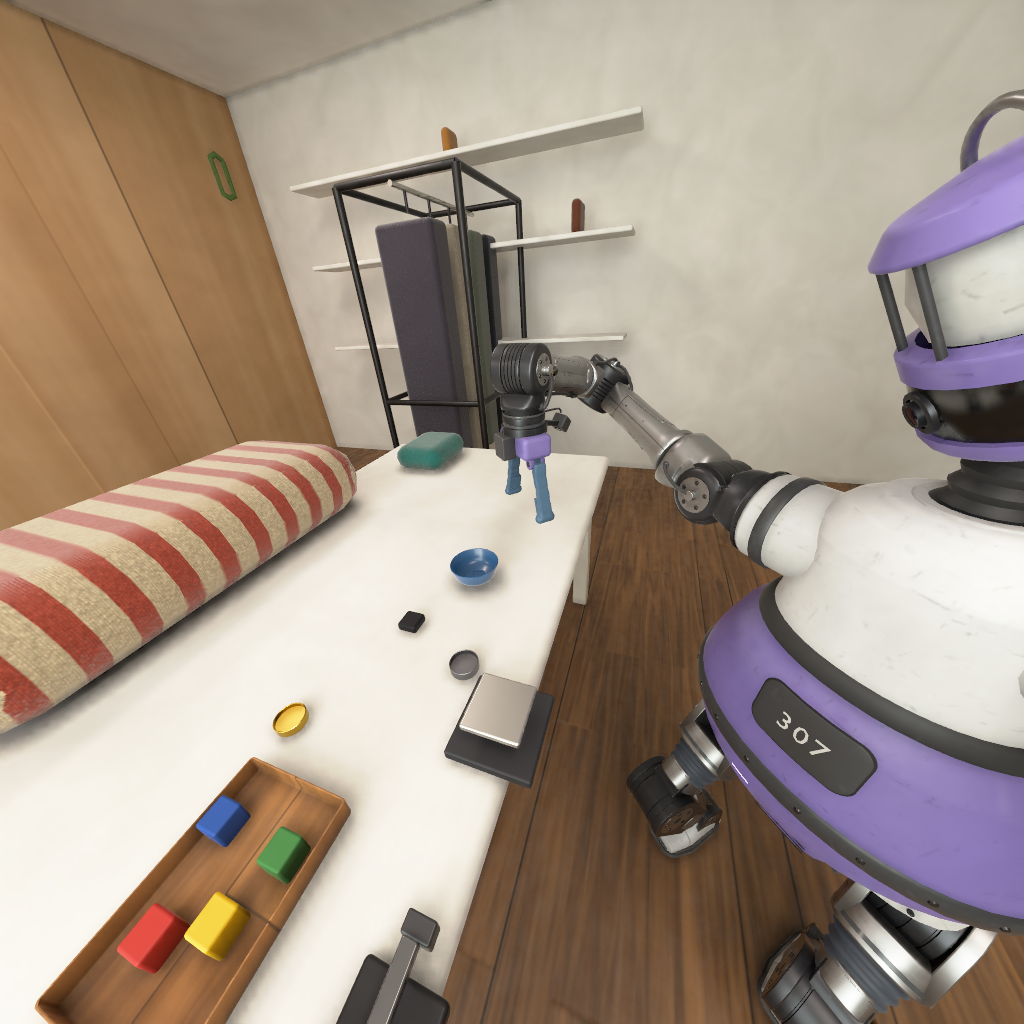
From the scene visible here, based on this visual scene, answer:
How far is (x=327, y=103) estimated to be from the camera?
2.73m

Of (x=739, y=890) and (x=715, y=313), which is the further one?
(x=715, y=313)

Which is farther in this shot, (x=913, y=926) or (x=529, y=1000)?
(x=529, y=1000)

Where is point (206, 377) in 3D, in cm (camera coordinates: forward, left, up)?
(303.7, 254.5, 112.0)

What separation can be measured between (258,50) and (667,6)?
8.590ft

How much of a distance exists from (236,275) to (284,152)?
1.05m

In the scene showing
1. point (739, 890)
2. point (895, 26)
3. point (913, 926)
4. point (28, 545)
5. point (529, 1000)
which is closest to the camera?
point (913, 926)

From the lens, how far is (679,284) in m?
2.56

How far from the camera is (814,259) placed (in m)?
2.27

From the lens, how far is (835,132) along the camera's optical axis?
2.00 metres

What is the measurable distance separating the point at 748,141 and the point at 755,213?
14.25 inches

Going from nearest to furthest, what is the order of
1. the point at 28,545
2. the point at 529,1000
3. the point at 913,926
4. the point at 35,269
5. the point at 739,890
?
1. the point at 913,926
2. the point at 28,545
3. the point at 529,1000
4. the point at 739,890
5. the point at 35,269

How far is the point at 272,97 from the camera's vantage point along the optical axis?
2827mm

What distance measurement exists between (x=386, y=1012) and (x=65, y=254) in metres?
3.85

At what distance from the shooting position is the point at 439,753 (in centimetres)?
57.0

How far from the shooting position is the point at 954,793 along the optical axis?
342 millimetres

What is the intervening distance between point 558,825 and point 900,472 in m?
3.35

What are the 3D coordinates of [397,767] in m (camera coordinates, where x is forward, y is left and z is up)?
(0.556, 0.175, -0.390)

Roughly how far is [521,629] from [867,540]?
0.57m

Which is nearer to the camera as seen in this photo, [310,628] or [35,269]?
[310,628]

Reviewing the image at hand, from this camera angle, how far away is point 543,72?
226.7 cm

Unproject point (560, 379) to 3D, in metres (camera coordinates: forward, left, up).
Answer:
(0.575, -0.076, 0.209)

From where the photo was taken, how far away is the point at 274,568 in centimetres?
102.1
